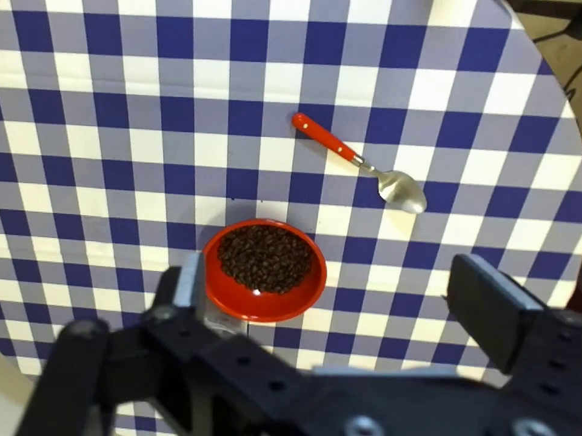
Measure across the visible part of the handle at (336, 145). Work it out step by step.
Real span ≈ 10.1 cm
Edges: (292, 116), (362, 162)
Span in pixels = √((362 − 292)² + (162 − 116)²) = 84 px
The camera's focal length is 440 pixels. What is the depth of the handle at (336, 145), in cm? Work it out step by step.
Depth = focal length × real span ÷ span in pixels = 440 × 10.1 ÷ 84 = 52.9 cm
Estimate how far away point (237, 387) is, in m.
0.084
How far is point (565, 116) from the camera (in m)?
0.488
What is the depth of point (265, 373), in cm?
8.6
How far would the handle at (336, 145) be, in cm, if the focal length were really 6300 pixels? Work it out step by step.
Depth = focal length × real span ÷ span in pixels = 6300 × 10.1 ÷ 84 = 757.5 cm
